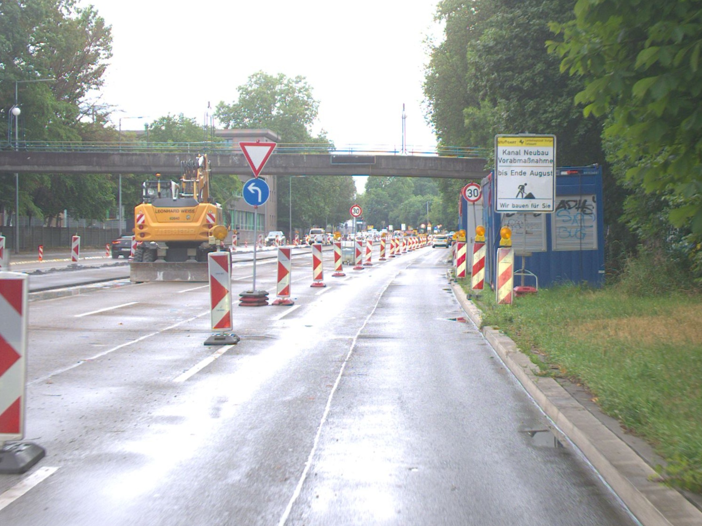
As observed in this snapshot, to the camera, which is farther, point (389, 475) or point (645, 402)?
point (645, 402)

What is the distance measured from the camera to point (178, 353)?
68.3 ft

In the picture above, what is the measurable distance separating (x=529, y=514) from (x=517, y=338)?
1323cm

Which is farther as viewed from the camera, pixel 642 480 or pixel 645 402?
pixel 645 402

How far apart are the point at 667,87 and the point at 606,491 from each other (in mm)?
2770

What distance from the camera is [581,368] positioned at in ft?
52.1

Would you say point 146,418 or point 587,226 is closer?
point 146,418

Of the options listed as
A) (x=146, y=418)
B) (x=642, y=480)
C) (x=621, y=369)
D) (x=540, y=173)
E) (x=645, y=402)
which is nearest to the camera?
(x=642, y=480)

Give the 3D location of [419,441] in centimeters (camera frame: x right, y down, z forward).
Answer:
(51, 132, 1198)

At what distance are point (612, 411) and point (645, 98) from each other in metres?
3.31

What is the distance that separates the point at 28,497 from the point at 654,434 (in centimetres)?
434

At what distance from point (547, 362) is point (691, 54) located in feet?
22.8

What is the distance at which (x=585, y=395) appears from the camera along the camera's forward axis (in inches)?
568

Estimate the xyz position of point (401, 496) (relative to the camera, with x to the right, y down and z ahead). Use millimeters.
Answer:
(304, 1380, 9621)

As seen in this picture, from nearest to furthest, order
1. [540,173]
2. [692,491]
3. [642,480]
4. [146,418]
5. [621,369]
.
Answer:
[692,491], [642,480], [146,418], [621,369], [540,173]

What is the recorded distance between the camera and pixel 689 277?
1229 inches

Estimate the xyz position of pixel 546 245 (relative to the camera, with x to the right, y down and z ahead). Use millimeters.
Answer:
(4334, -376, 35723)

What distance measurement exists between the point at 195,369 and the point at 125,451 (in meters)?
6.78

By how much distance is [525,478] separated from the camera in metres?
10.4

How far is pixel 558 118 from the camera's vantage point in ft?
135

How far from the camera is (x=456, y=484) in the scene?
33.0ft

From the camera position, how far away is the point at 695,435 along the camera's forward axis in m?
10.1

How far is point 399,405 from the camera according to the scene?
14766 millimetres
